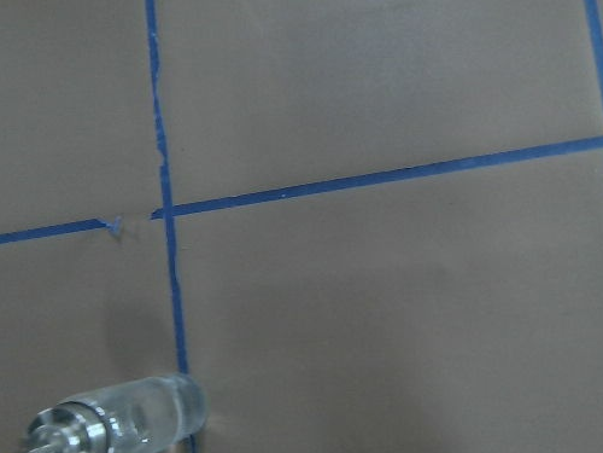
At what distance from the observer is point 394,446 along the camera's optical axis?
46.5cm

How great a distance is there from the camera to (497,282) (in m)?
0.463

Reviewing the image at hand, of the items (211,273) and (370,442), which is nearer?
(370,442)

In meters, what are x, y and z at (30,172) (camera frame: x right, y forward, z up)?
(-0.271, 0.576, 0.054)

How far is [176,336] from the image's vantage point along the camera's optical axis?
52.1cm

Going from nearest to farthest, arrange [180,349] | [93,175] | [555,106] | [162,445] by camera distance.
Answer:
[162,445] → [555,106] → [180,349] → [93,175]

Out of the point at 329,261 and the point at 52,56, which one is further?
the point at 52,56

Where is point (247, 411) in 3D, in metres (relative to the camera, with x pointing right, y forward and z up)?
(-0.048, 0.497, -0.166)

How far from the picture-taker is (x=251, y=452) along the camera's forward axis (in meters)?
0.492

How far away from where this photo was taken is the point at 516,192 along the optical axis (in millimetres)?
468

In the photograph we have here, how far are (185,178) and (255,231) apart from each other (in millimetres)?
87

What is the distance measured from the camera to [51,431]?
1.154 feet

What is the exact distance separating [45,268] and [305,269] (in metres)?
0.262

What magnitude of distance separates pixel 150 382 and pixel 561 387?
33.6 centimetres

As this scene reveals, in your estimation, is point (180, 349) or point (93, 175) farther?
point (93, 175)

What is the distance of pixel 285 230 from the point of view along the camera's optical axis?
1.673 feet

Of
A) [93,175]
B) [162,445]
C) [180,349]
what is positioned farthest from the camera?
[93,175]

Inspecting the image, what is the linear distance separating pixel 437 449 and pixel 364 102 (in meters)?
0.309

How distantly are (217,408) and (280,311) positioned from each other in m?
0.106

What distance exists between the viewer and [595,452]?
0.430 m

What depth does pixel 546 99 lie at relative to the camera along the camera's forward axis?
1.548 feet

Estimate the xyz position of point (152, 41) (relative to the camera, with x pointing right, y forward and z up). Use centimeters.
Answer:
(-14.6, 56.3, 18.1)

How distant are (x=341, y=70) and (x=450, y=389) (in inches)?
11.76
